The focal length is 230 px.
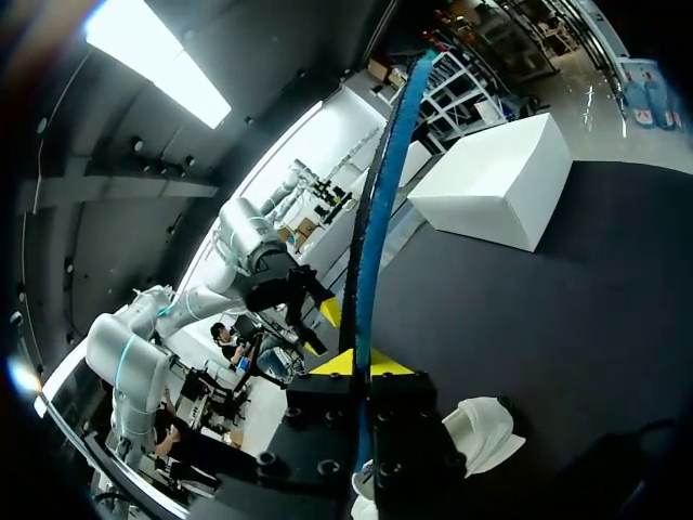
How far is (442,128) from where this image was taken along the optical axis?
154.29 inches

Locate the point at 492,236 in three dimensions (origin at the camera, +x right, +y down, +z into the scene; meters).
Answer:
(0.277, -0.064, 0.430)

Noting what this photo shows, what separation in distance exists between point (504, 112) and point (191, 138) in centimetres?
462.3

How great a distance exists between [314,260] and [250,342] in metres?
1.053

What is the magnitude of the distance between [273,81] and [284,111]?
0.745 metres

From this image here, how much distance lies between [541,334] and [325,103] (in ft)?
16.925

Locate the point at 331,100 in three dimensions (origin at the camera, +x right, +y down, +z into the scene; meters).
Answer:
(-0.656, -3.530, 3.857)

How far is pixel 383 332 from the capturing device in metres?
0.567

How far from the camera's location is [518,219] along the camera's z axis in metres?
0.310

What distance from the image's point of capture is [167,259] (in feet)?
12.749

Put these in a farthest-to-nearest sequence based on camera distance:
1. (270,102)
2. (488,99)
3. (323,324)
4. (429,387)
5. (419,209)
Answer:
1. (270,102)
2. (488,99)
3. (323,324)
4. (419,209)
5. (429,387)

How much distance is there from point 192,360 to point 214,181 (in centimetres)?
456.6

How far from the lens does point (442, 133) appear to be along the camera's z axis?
157.78 inches

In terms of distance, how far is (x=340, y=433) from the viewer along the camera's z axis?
0.061 meters

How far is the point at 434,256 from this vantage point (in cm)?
60.8

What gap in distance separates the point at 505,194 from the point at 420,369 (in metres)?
0.344

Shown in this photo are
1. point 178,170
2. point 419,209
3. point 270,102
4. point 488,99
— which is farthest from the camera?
point 270,102

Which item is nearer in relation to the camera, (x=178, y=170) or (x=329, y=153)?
(x=178, y=170)

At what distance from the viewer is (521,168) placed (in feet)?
0.935

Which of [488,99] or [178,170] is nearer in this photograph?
[488,99]

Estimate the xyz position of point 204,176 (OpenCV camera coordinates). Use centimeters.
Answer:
(-318.4, -181.9, 348.6)

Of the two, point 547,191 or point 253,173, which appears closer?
point 547,191

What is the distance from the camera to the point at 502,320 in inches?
12.63
